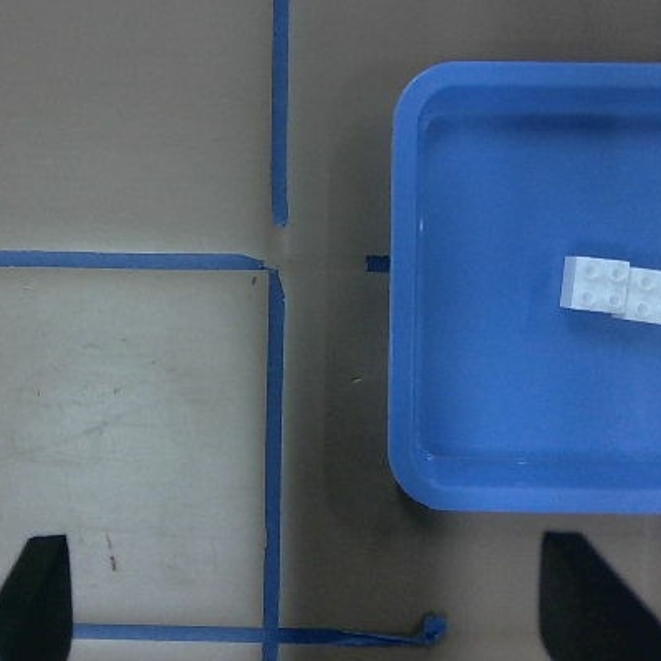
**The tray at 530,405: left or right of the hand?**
right

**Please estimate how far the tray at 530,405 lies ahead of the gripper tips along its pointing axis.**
32.0 cm

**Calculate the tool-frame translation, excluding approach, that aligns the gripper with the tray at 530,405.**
16.3 cm to the right, 6.6 cm down

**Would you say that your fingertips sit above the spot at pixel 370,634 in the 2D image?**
yes

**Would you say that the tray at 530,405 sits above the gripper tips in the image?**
yes

